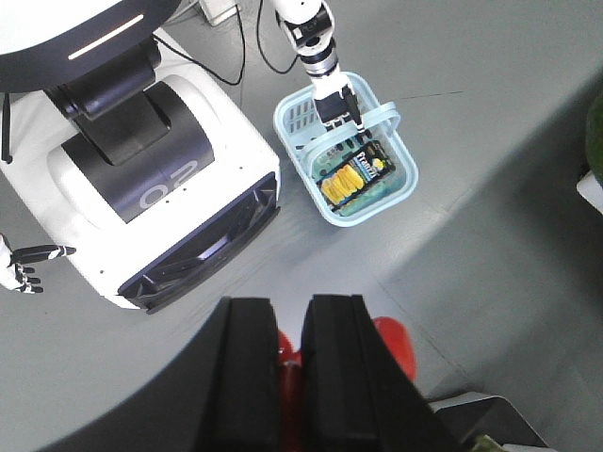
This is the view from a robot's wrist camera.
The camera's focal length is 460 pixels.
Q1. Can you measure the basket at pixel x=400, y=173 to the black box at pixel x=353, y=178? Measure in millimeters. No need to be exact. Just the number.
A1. 114

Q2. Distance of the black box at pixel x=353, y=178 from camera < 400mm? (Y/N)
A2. N

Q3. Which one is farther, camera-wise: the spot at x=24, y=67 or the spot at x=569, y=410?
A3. spot at x=569, y=410

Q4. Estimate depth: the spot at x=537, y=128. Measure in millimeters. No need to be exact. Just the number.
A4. 1314

